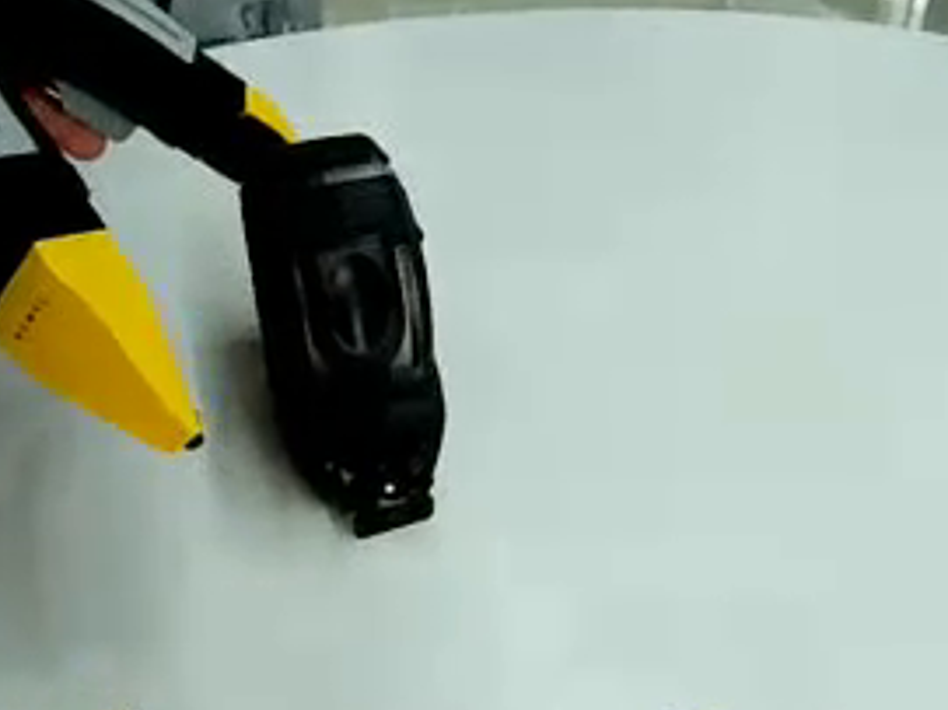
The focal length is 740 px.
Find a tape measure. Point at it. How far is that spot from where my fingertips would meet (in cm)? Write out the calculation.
Where the fingertips would meet: pixel (430, 702), depth: about 12.5 cm
Tape measure: pixel (344, 316), depth: about 19.2 cm
Ahead = object depth - fingertip depth = 19.2 - 12.5 = 6.7 cm
Right of the fingertips: about -2.1 cm
Down from the fingertips: about -7.4 cm
Distance = sqrt(ahead^2 + right^2 + down^2) = sqrt(6.7^2 + (-2.1)^2 + (-7.4)^2) = 10.2 cm
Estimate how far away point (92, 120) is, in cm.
21.8
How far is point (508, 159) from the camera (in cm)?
38.1
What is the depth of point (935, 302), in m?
0.287
